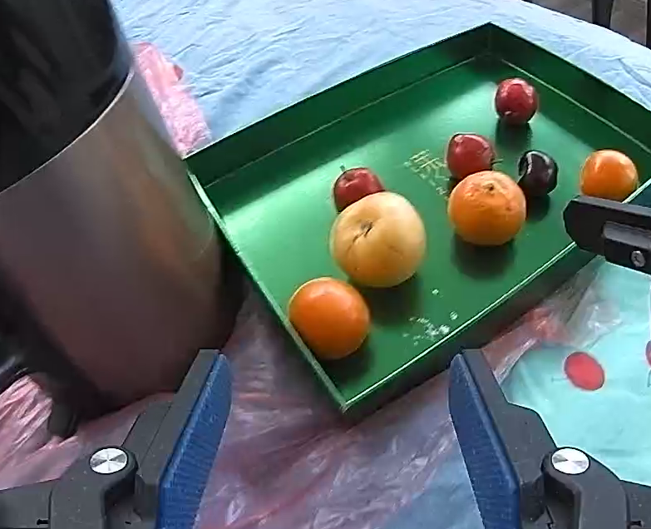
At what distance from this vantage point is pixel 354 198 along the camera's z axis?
30.2 cm

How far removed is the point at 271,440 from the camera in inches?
9.48

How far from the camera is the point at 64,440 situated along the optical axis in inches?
9.69

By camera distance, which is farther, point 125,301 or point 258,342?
point 258,342

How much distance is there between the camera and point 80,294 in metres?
0.20

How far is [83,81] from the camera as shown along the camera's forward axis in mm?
164

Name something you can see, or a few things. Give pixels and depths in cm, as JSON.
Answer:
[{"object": "steel kettle", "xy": [17, 201], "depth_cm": 16.3}, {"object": "dark plum", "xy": [537, 172], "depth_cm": 29.5}, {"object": "orange", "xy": [330, 316], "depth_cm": 24.5}, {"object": "green tray", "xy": [400, 383], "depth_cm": 23.0}, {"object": "yellow pear-like fruit", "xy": [377, 237], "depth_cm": 26.0}]

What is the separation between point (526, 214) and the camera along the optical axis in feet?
1.00

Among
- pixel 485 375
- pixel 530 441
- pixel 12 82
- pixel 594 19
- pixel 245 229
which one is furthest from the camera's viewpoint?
pixel 594 19

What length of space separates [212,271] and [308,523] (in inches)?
5.53

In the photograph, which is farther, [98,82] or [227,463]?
[227,463]

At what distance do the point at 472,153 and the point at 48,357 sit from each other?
0.891 feet

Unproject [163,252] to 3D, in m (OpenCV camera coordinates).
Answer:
(-0.076, -0.005, 0.230)

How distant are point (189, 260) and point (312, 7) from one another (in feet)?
1.40

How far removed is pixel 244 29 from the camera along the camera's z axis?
540mm

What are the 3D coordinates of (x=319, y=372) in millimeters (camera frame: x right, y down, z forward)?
(-3, 49, 228)

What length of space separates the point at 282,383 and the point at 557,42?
392 millimetres

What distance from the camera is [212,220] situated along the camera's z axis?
303 mm
